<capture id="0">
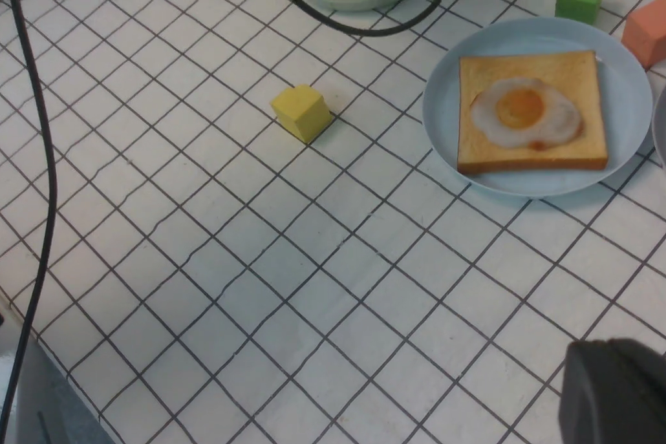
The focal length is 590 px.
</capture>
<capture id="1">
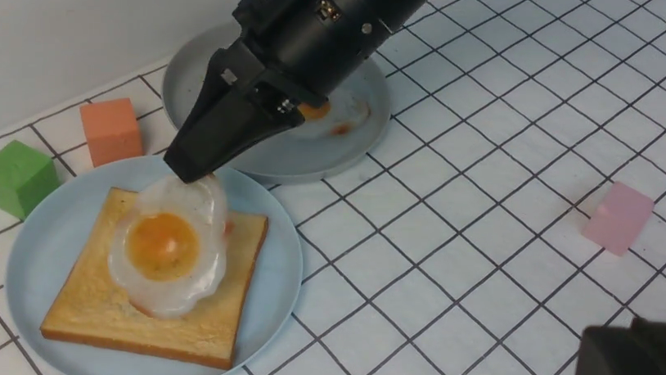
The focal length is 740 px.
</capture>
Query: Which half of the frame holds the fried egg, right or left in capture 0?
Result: right
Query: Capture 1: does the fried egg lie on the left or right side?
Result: left
